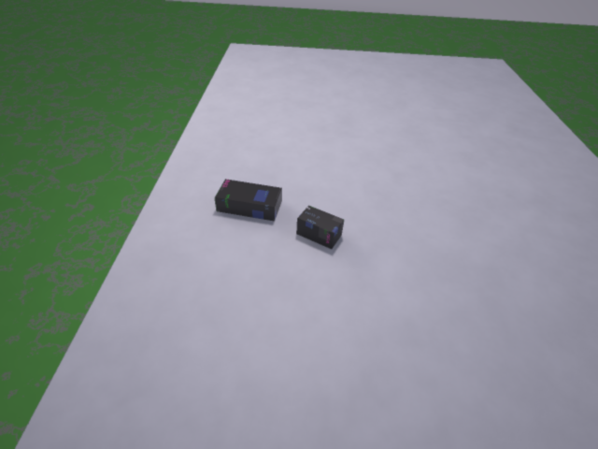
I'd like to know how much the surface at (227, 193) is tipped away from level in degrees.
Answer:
0
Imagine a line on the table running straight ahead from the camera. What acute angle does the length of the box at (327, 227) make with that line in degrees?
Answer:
62
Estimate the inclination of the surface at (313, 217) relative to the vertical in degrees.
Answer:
90
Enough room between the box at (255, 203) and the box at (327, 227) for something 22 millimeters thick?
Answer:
yes
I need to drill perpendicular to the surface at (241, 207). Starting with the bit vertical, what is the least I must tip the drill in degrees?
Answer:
89
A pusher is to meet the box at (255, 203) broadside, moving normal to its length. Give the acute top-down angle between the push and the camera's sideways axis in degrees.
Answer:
81
